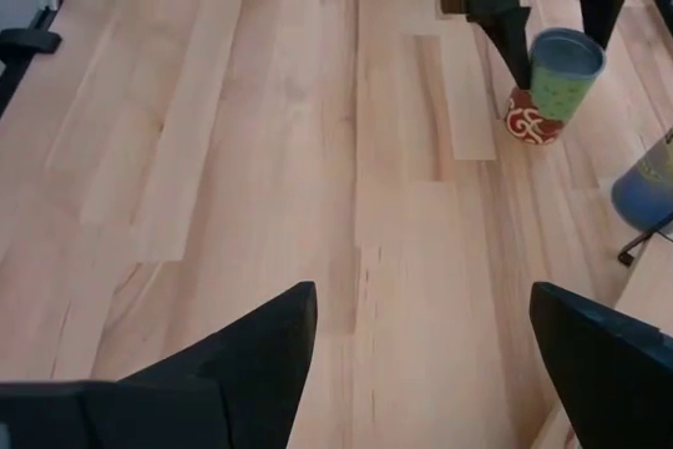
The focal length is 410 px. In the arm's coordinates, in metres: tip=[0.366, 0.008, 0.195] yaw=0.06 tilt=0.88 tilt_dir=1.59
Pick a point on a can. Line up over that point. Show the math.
Can: pixel (552, 86)
Where the gripper would land: (389, 398)
Error right in the picture: about 0.131 m
Error up in the picture: about 0.236 m
Picture right, in the arm's axes = (cos(yaw), sin(yaw)) = (cos(0.06), sin(0.06)) = (0.998, 0.060)
Picture up, in the arm's axes = (-sin(yaw), cos(yaw)) = (-0.060, 0.998)
Move = error right * picture right + error up * picture up = 0.131 * (0.998, 0.060) + 0.236 * (-0.060, 0.998) = (0.117, 0.243) m
Target = tip + move = (0.366, 0.008) + (0.117, 0.243) = (0.483, 0.251) m
Length of the move = sqrt(0.117^2 + 0.243^2) = 0.270 m
Lined up before moving (within 0.02 m)? 0.270 >= 0.02, so no
